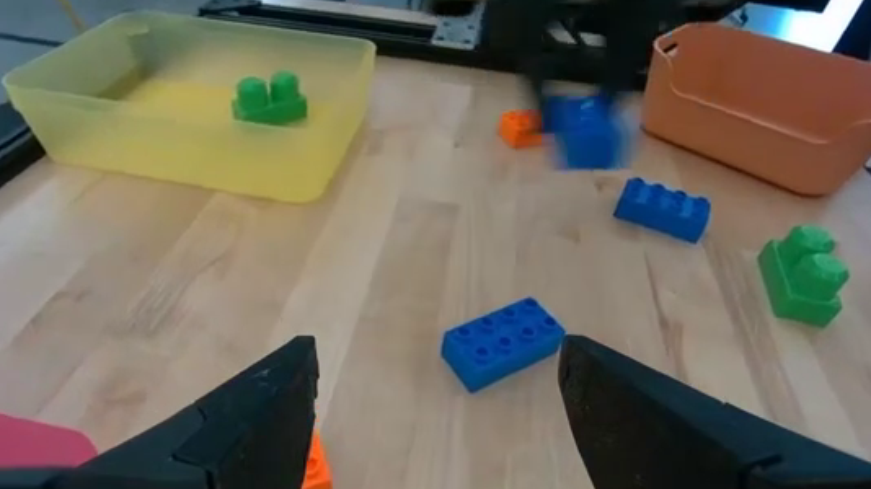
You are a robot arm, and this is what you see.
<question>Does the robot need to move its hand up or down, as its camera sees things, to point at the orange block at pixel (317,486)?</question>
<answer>Down</answer>
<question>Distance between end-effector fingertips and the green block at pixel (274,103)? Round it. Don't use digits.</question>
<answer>Forty-three centimetres</answer>
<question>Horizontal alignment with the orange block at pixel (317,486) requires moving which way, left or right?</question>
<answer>Left</answer>
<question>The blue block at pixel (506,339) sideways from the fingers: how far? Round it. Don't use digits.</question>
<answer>Five centimetres right</answer>
